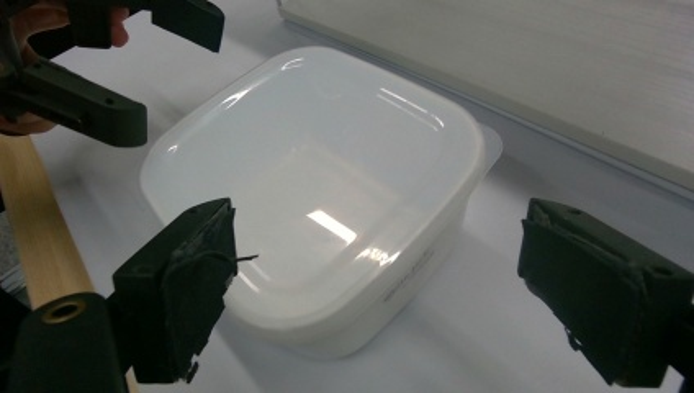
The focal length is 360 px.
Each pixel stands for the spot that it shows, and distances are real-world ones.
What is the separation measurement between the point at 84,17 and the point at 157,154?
0.284 ft

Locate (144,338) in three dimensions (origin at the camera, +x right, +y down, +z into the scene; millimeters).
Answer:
(-36, 25, 63)

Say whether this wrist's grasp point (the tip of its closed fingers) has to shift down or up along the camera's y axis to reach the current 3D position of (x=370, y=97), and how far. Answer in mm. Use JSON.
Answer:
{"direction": "up", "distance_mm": 49}

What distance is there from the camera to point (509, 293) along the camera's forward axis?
159mm

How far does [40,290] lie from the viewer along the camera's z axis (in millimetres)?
235

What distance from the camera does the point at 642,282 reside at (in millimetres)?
62

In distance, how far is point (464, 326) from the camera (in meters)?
0.15

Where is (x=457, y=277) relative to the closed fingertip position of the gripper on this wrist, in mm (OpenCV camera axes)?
(43, 32, 55)

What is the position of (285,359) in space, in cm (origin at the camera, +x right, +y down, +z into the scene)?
(-2.8, 7.4, 16.2)

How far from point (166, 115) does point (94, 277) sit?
137mm

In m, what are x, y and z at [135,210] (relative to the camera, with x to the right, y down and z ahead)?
(-0.139, 0.009, 0.233)

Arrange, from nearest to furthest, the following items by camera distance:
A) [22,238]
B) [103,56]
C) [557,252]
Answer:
[557,252]
[22,238]
[103,56]

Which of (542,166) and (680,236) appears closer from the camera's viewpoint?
(680,236)

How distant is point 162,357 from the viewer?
63mm

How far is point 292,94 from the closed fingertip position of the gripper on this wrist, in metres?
0.08

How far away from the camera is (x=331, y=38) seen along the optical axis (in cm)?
29.8

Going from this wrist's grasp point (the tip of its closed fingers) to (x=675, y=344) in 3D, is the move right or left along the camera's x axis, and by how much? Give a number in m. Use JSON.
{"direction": "right", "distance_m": 0.049}

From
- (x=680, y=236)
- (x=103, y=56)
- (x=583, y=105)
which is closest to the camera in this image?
(x=680, y=236)

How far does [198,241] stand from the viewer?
7.5 centimetres

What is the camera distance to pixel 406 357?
0.15 metres

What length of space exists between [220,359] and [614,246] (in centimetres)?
16.4

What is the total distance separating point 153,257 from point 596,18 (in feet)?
0.94

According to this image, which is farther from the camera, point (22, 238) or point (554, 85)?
point (22, 238)

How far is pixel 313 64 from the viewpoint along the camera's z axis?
0.17m

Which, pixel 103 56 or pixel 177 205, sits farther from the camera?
pixel 103 56

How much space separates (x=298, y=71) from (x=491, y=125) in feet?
0.40

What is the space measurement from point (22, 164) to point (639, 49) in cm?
47.9
